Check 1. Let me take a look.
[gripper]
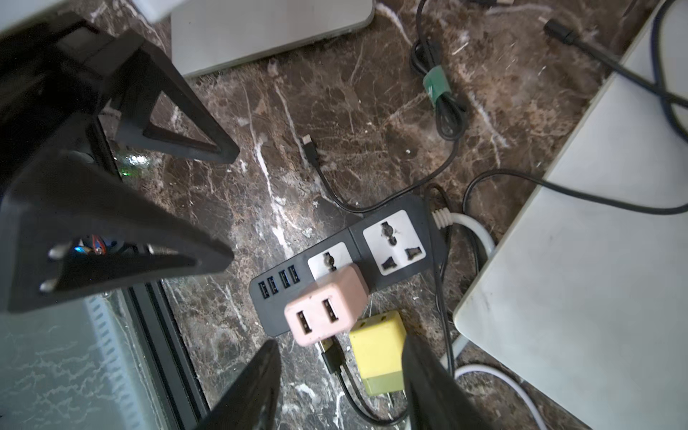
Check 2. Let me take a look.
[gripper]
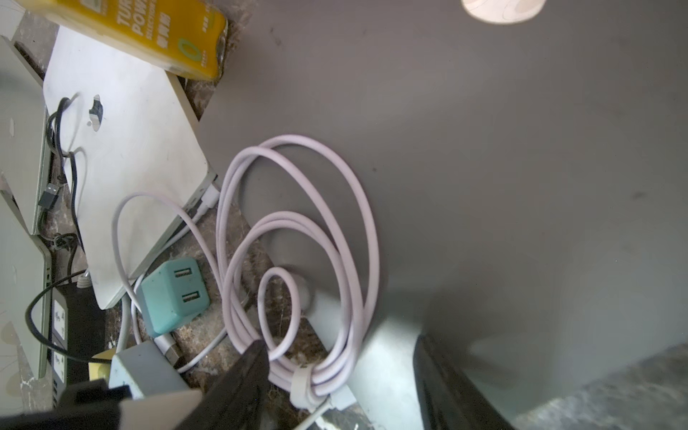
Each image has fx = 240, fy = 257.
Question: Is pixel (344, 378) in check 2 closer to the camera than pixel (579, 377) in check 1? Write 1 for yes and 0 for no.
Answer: 1

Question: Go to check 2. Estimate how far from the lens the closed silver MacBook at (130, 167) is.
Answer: Roughly 8.3 in.

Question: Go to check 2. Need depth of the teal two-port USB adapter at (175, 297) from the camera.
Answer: Roughly 6.7 in.

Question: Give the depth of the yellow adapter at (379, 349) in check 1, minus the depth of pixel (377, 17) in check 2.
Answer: 2.9 in.

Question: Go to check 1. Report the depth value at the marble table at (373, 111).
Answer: Roughly 8.0 in.

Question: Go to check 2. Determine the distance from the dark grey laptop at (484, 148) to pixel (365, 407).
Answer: Roughly 4.6 in.

